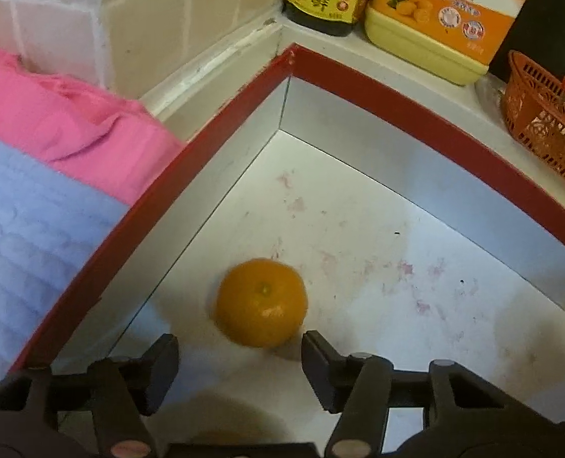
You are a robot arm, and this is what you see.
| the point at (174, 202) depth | 15 cm |
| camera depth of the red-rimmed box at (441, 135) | 18 cm |
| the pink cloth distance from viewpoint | 16 cm |
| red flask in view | No |
